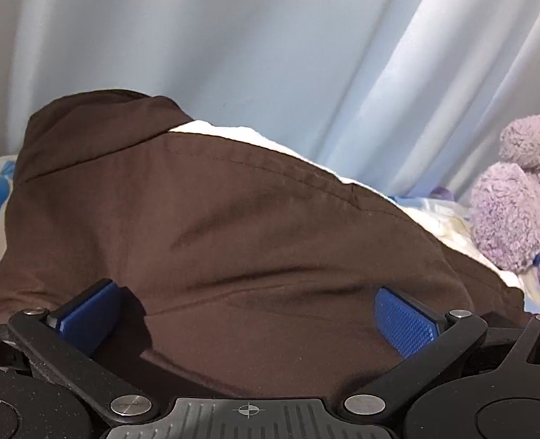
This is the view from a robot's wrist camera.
the point at (x=170, y=308) z distance from camera ... 136 mm
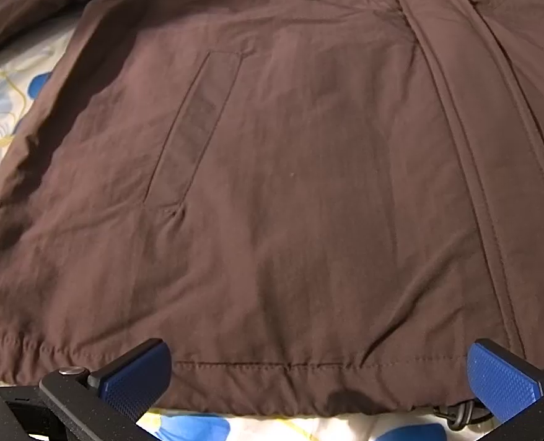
the point at (x=318, y=291) z distance from camera ... 225 mm
